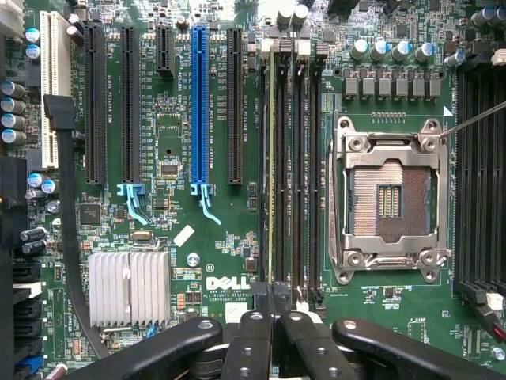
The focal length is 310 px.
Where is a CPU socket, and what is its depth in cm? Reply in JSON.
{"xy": [387, 194], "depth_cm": 19.5}
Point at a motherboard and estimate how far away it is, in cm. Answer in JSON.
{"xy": [258, 142], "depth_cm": 19.2}
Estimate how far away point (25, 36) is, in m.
0.18
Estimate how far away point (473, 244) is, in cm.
19.7
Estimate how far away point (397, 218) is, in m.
0.20
